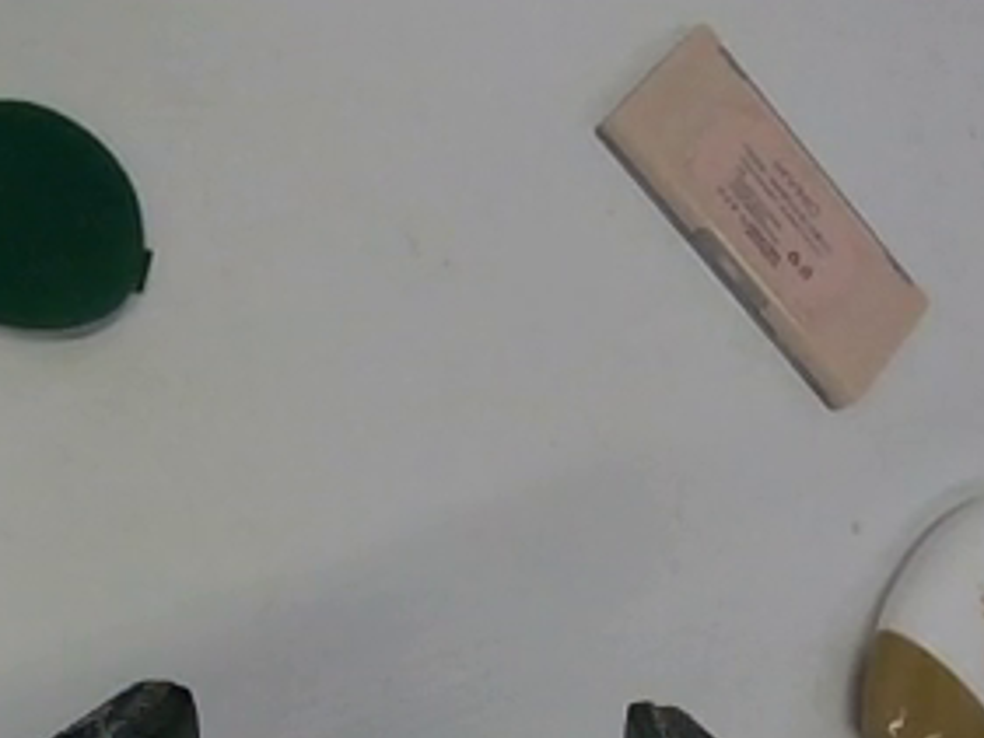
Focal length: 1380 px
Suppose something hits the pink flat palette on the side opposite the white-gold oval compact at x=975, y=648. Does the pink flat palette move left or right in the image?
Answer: right
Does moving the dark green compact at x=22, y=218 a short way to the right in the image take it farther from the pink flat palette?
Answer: no
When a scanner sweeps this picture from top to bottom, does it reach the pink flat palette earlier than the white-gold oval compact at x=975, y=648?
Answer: yes
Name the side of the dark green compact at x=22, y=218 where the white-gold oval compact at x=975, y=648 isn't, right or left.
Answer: left
